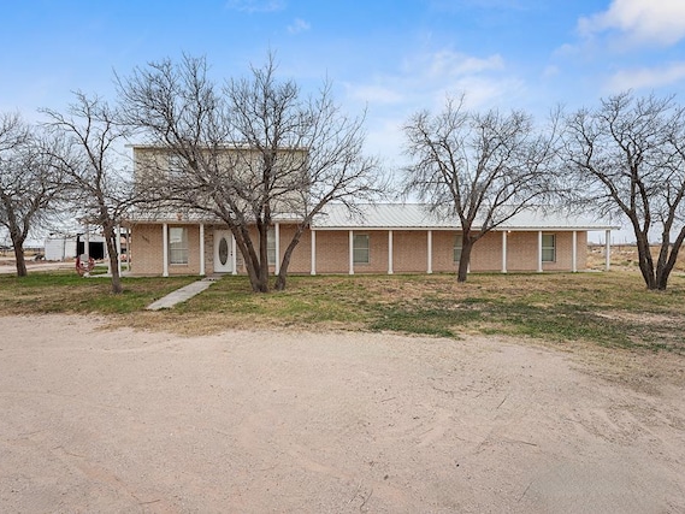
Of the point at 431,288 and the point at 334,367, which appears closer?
the point at 334,367

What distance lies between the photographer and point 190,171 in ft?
37.9

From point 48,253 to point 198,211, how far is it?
3835cm

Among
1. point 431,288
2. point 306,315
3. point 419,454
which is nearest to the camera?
point 419,454

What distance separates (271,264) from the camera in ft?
70.3

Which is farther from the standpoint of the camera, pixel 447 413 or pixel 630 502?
pixel 447 413

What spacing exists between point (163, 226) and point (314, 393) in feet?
56.6

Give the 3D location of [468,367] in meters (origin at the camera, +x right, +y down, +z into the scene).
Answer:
(1.60, 1.41, 5.60)

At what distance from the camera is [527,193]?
1674cm

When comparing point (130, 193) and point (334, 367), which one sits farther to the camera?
point (130, 193)

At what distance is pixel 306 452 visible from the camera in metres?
3.29

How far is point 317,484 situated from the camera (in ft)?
9.38

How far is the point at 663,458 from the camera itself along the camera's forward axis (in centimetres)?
330

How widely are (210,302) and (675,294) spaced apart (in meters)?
13.7

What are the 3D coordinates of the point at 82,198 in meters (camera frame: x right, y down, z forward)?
(-7.03, -1.59, 11.60)

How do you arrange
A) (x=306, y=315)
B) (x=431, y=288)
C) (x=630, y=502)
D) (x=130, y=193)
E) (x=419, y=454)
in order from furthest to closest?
(x=431, y=288) → (x=130, y=193) → (x=306, y=315) → (x=419, y=454) → (x=630, y=502)

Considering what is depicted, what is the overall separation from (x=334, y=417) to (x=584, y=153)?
15.1 meters

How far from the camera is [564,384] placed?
497 centimetres

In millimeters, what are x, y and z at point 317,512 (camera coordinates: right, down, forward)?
(-151, 1509, 2581)

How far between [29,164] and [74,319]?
8050mm

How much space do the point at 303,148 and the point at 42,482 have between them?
11568 millimetres

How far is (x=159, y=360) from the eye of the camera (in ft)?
19.2

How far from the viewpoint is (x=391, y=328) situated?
815 cm
